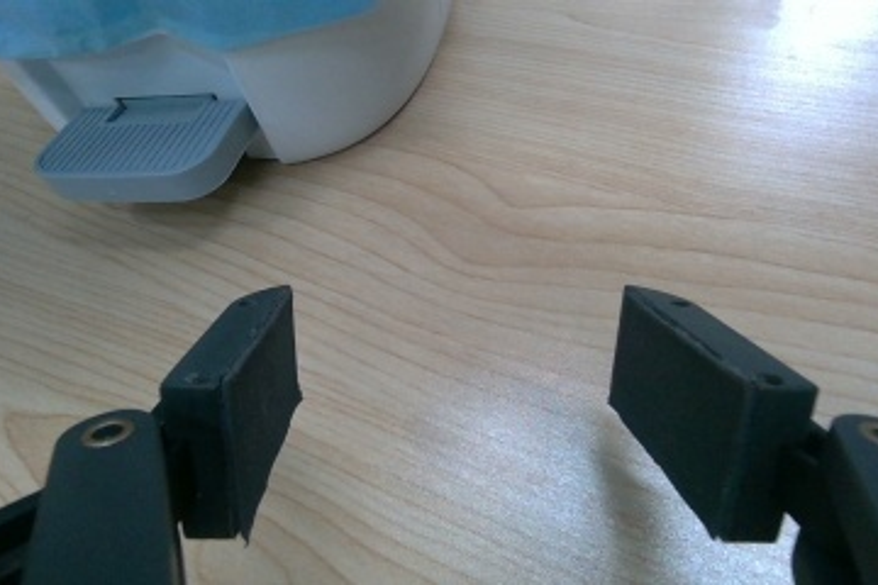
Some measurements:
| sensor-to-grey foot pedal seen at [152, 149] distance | 6.4 in |
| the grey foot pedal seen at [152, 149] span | 2.6 in |
